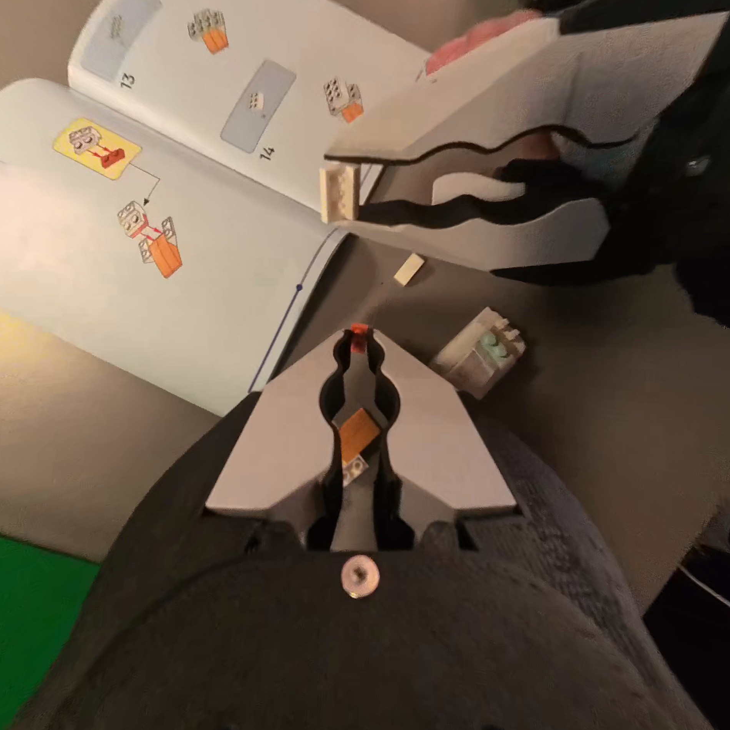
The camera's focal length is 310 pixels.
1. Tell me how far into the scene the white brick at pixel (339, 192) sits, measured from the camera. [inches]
around 4.0 in
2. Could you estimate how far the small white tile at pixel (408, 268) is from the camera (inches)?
around 6.8 in
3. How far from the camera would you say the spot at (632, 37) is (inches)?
around 3.0 in
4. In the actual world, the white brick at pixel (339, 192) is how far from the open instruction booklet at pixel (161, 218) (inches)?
around 4.1 in
